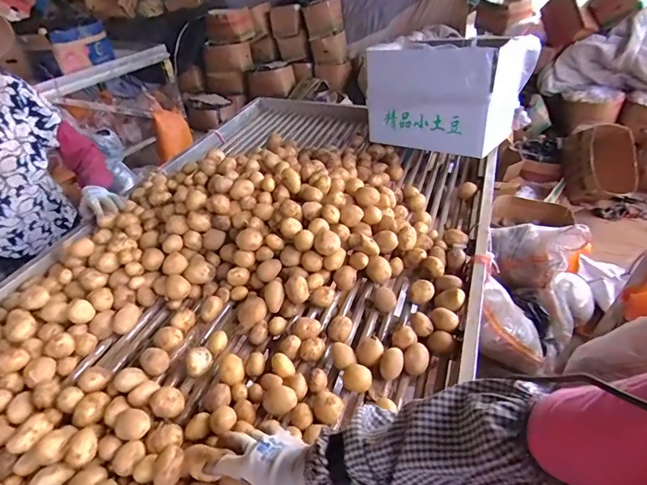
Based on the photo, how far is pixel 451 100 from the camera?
102.5 cm

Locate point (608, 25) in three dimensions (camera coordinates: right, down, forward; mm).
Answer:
(1387, -1056, 1860)

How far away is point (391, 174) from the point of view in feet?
3.84

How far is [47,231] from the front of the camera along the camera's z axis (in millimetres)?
1202

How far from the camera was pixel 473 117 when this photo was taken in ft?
3.33

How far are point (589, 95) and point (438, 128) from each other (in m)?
1.60

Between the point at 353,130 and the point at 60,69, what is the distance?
74.69 inches

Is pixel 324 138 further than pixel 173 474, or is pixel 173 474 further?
pixel 324 138

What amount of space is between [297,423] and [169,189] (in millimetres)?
746

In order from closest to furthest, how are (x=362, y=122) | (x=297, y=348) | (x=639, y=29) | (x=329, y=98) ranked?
1. (x=297, y=348)
2. (x=362, y=122)
3. (x=639, y=29)
4. (x=329, y=98)

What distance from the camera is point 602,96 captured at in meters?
2.09

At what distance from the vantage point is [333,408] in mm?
630

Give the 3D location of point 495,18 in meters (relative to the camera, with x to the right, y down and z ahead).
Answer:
(0.963, -1.251, 2.147)

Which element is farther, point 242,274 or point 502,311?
point 502,311

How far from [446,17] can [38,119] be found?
2282 mm

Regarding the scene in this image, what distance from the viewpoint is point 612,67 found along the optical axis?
6.492 ft

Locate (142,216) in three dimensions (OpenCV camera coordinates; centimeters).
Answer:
(-47.1, -6.9, 102.5)

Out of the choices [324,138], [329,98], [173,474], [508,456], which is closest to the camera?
[508,456]

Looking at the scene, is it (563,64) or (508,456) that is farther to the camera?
(563,64)

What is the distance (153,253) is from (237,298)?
0.23m

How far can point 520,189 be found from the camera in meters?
2.21

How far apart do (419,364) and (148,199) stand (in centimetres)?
81.4

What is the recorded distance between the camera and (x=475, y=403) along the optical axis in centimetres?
36.1
